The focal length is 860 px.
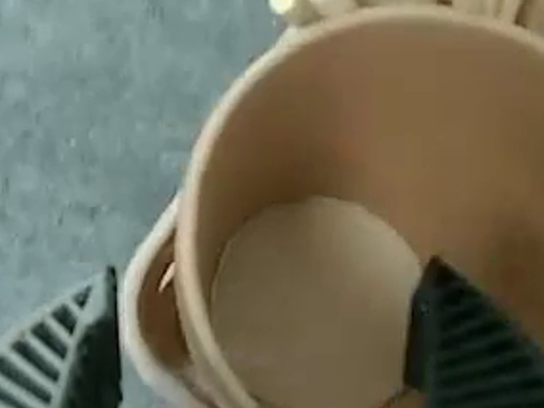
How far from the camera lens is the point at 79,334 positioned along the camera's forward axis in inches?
4.31

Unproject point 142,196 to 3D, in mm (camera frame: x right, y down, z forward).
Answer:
(-44, -3, 296)

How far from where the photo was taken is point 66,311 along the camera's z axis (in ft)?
0.380

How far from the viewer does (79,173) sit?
296 mm

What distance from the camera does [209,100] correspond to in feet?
0.996

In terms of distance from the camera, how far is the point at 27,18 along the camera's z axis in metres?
0.308

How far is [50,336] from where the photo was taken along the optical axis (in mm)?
111

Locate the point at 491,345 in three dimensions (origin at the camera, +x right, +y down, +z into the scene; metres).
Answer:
(0.027, 0.017, 0.111)

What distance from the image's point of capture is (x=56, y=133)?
29.8cm

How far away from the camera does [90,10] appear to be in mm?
309

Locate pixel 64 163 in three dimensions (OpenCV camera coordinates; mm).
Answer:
(-72, -14, 296)

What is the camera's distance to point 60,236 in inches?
11.52
